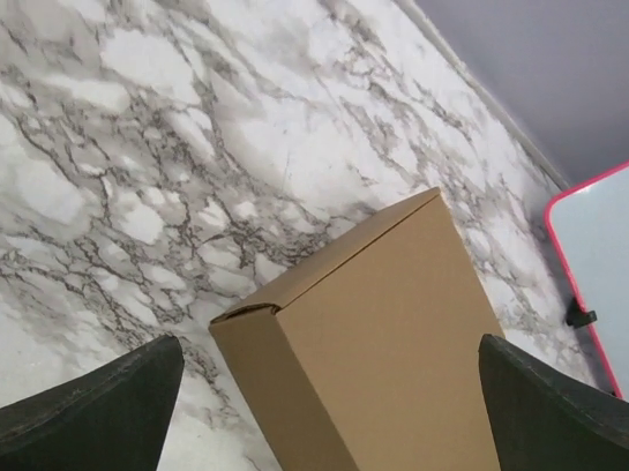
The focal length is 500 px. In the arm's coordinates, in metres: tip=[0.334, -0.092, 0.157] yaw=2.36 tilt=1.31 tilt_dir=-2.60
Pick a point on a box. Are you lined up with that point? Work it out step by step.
Box: at (350, 341)
Going straight down, the gripper lands at: (135, 390)
Error right in the image: about 0.086 m
Error up in the image: about 0.028 m
Image right, in the arm's axes = (cos(yaw), sin(yaw)) = (cos(2.36), sin(2.36)) = (-0.710, 0.704)
Image up, in the arm's axes = (-sin(yaw), cos(yaw)) = (-0.704, -0.710)
Move = error right * image right + error up * image up = 0.086 * (-0.710, 0.704) + 0.028 * (-0.704, -0.710) = (-0.081, 0.041) m
Goal = tip + move = (0.334, -0.092) + (-0.081, 0.041) = (0.253, -0.051) m
Distance to move = sqrt((-0.081)^2 + 0.041^2) = 0.091 m
Lined up (within 0.02 m)? 0.091 >= 0.02, so no
